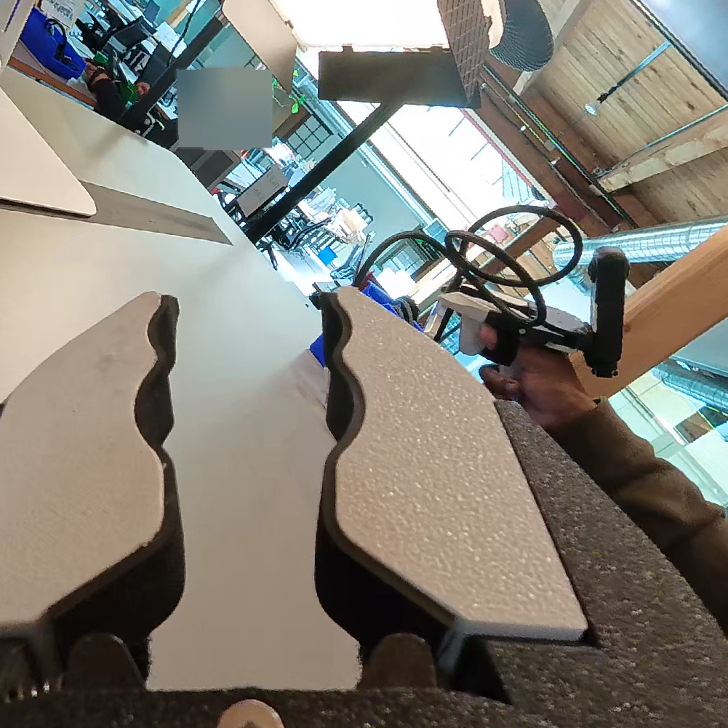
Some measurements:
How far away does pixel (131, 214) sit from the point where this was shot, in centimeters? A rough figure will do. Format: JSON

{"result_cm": 46}

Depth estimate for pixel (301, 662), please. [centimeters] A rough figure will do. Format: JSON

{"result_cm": 25}

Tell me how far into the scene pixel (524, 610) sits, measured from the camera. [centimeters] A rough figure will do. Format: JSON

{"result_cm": 7}

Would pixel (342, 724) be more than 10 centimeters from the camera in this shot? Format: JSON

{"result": false}

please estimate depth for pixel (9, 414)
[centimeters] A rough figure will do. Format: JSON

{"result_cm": 8}

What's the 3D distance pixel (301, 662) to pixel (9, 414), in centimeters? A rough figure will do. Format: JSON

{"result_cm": 21}

